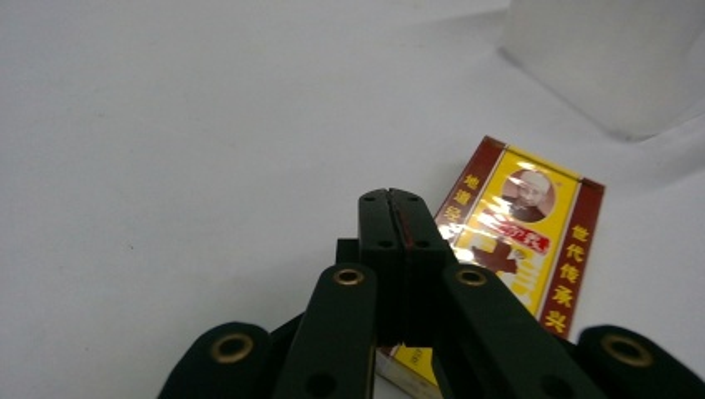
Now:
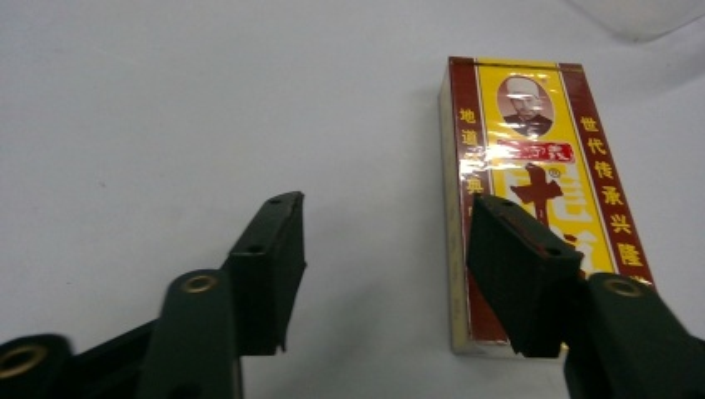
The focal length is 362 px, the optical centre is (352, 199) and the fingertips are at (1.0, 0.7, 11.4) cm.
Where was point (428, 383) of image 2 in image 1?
out of view
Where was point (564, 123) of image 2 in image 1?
[556, 222]
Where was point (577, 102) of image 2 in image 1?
[580, 212]
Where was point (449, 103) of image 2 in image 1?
[463, 168]
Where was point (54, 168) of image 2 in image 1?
[84, 228]
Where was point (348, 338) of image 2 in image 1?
out of view
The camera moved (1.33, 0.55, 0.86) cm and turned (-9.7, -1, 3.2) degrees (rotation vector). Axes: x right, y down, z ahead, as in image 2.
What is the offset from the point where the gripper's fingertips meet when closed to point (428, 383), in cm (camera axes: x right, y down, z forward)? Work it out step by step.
Same point in image 1: out of view, so can't triangulate
Estimated depth ~ 12.0 cm
Right of the camera = (x - centre x) * depth / focal length = (428 - 352) * 12.0 / 362 = 2.5 cm
Down from the camera = (y - centre y) * depth / focal length = (383 - 199) * 12.0 / 362 = 6.1 cm
Offset = (right, down, depth) - fingertips = (2.5, 6.1, 12.0) - (1.0, 0.7, 11.4) = (1.5, 5.4, 0.6) cm
Between the fingers? no
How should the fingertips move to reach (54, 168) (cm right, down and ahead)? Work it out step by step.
Same point in image 1: (84, 228)
Lens distortion: small
Without the rotation = (84, 228) rotated by (9.7, 1, -3.2) degrees = (95, 181)
Parallax in x = 95 - 54 = 41 px
Pixels from centre = 95 - 352 = -257 px
Depth = (focal length * move right - pixels from centre * move ahead) / parallax = (362 * 1.33 - (-257) * 0.86) / 41 = (481.46 - (-221.02)) / 41 = 702.48 / 41 = 17.1 cm
Right of the camera ~ -14.3 cm
Down from the camera ~ -1.5 cm
Offset = (right, down, depth) - fingertips = (-14.3, -1.5, 17.1) - (1.0, 0.7, 11.4) = (-15.3, -2.2, 5.7) cm
Between the fingers? no
